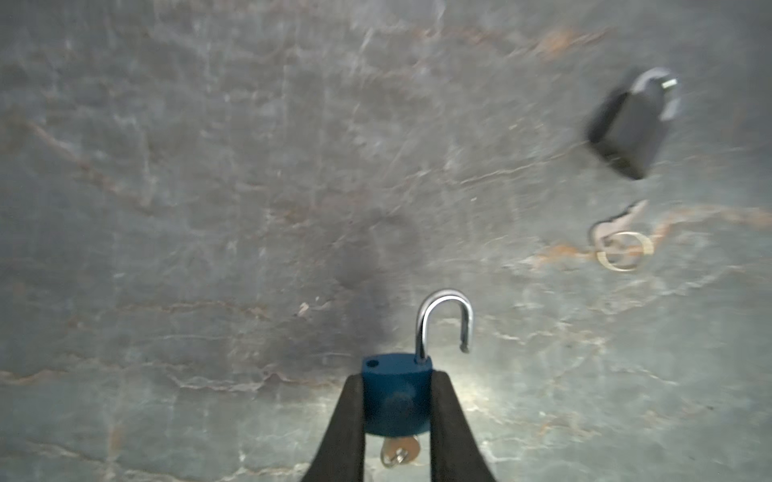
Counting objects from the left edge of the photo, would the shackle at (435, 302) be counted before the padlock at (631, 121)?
yes

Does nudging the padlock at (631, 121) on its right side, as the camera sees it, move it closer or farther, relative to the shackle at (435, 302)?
closer

